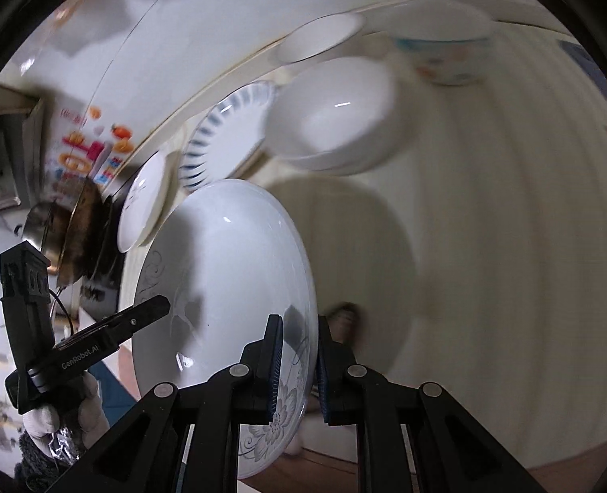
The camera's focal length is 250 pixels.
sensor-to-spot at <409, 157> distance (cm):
17.5
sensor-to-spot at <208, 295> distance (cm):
18.2
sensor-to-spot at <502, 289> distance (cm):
12.0
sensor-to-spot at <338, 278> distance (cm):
18.3
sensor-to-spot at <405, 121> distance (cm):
18.3
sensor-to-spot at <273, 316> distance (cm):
11.5
